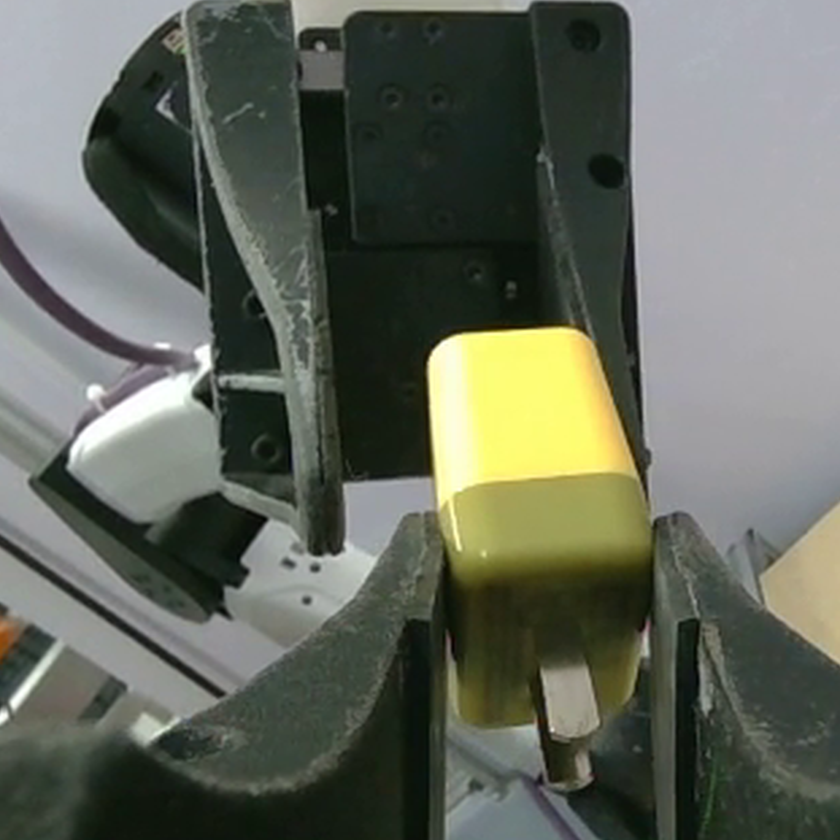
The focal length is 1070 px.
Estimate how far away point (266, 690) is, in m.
0.09
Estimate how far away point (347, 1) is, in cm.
23.7
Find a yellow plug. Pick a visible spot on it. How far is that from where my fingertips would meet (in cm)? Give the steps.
Where the fingertips would meet: pixel (558, 532), depth ≈ 15.0 cm
Yellow plug: pixel (538, 484), depth ≈ 13.5 cm
Ahead = object depth - fingertip depth = 13.5 - 15.0 = -1.5 cm
Right of the fingertips ≈ -0.2 cm
Down from the fingertips ≈ -0.7 cm
Total distance = √(ahead² + right² + down²) = √((-1.5)² + (-0.2)² + (-0.7)²) = 1.7 cm
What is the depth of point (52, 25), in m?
0.76
